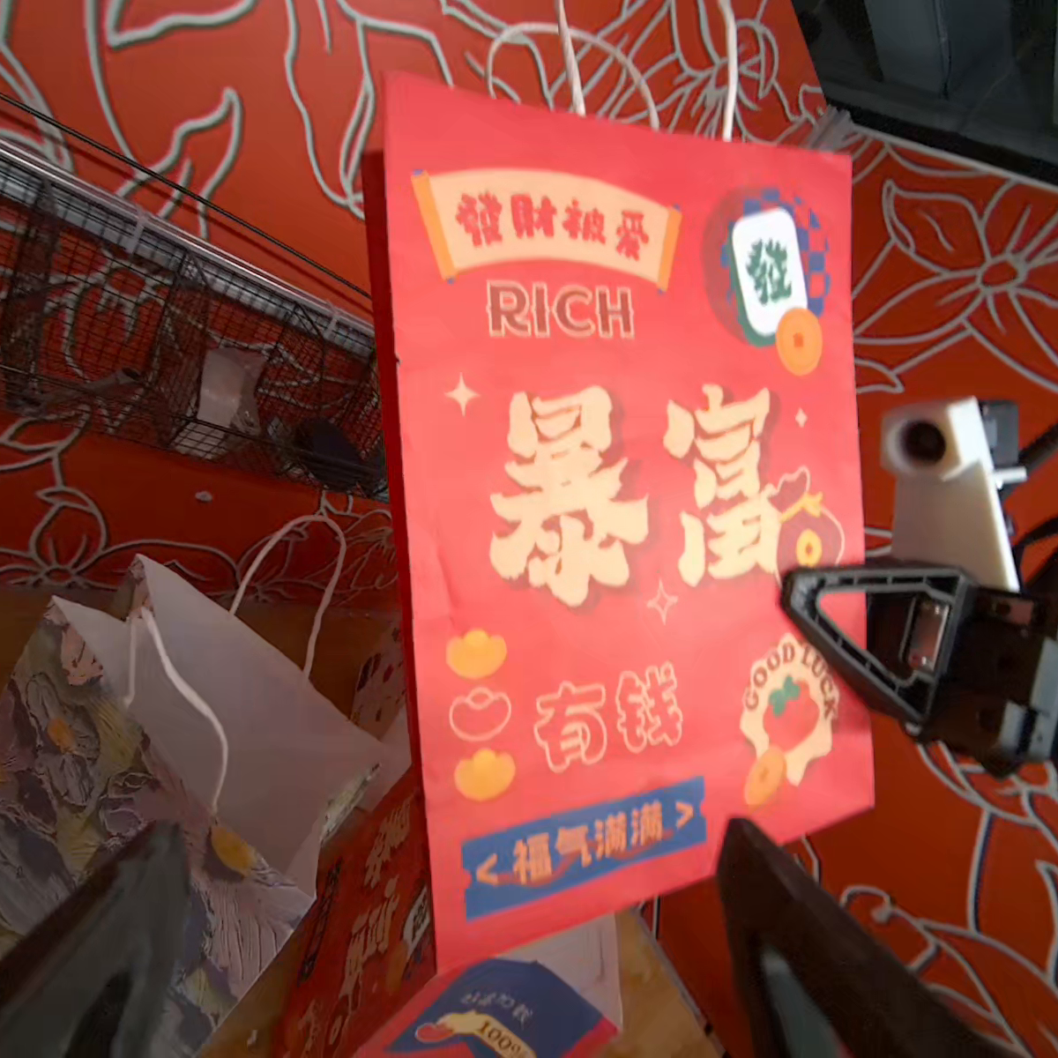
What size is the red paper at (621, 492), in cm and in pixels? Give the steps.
Real size ≈ 26.6 cm
Edge pixels: (608, 123), (637, 900)
Size in pixels = sqrt((637 - 608)^2 + (900 - 123)^2) = 778 px
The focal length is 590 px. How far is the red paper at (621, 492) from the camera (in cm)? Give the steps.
Distance = focal length * real size / size in pixels = 590 * 26.6 / 778 = 20.2 cm
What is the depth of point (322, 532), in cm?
85.1
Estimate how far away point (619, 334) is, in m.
0.21
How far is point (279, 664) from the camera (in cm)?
38.7
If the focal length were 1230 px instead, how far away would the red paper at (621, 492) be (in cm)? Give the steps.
Distance = focal length * real size / size in pixels = 1230 * 26.6 / 778 = 42.1 cm
